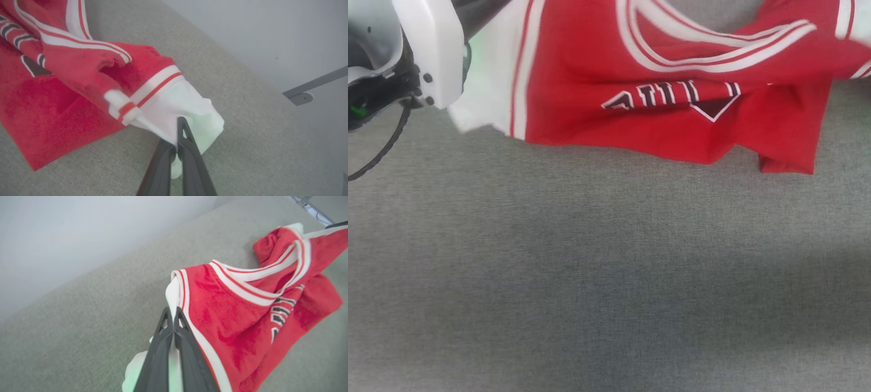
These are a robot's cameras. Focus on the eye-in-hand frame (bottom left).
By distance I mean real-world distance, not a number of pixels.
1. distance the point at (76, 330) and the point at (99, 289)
6.2 centimetres
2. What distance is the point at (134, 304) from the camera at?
19.2 centimetres
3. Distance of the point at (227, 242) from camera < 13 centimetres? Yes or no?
no
